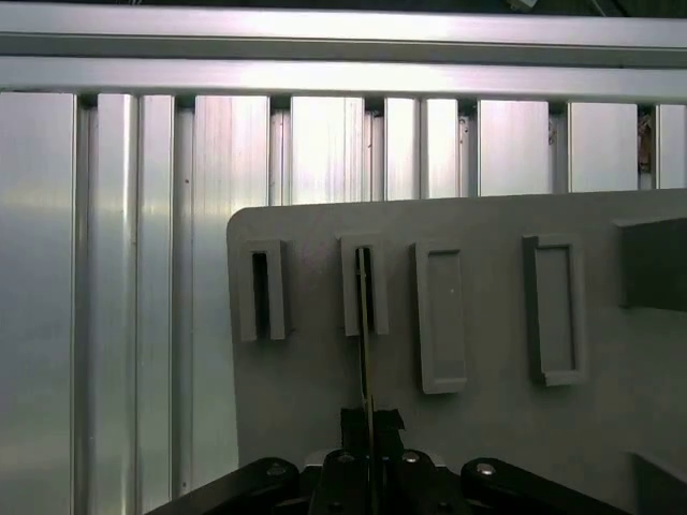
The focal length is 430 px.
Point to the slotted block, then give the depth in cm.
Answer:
(365, 283), 15.3 cm

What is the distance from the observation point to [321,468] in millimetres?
113

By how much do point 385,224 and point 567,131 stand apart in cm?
9.1

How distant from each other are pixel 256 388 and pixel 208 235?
6.6cm

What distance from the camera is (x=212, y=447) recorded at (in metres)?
0.175

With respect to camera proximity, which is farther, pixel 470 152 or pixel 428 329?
pixel 470 152

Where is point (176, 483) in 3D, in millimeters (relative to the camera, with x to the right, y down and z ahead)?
(-69, 92, 175)

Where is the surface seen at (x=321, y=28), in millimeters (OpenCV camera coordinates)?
(-9, -98, 177)

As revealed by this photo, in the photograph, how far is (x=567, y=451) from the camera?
17.2 cm

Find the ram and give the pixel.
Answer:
[365, 323]

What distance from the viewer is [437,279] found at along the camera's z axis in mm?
163

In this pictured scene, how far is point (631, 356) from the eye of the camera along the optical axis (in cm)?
17.3

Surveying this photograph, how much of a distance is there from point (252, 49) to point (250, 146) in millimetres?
42

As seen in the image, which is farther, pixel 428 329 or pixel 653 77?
pixel 653 77

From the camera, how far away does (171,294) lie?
0.176 metres

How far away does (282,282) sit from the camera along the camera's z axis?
15.5 centimetres

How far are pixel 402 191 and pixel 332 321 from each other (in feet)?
0.202

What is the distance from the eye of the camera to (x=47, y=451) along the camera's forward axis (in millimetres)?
173
